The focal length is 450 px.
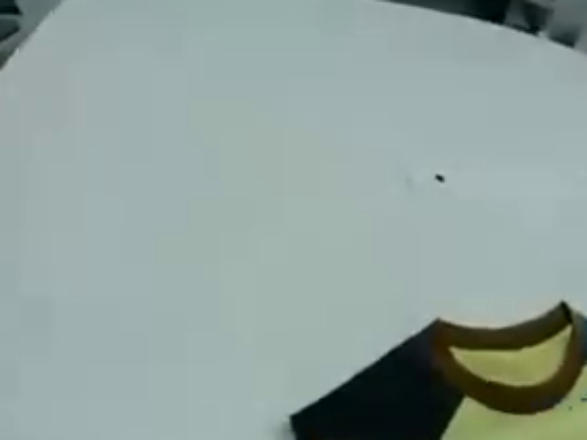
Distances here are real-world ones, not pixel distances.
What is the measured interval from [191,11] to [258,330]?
0.572 meters

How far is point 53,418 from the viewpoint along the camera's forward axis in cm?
19.4

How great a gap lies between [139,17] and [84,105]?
0.280m

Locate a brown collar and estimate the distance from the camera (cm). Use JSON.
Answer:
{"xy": [510, 361], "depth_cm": 25.1}

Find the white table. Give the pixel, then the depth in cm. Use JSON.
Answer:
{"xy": [227, 160], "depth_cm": 36.5}

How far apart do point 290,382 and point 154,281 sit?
4.19 inches

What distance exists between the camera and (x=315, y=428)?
0.207 m

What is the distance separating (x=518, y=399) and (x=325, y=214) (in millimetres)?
189

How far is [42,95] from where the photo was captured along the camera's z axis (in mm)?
420

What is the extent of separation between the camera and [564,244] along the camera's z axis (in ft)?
1.155

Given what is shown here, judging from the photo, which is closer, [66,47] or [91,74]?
[91,74]

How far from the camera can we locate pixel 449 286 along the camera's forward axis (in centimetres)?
29.7

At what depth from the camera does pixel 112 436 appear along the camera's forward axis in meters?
0.194

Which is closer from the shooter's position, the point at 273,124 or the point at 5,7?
the point at 273,124

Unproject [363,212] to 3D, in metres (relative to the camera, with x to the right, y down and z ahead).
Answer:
(0.054, -0.006, 0.339)

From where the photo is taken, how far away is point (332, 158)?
38.6 centimetres

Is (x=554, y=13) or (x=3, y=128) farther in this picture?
(x=554, y=13)

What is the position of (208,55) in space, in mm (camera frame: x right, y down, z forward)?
(-104, -204, 515)

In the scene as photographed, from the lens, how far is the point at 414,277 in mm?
298
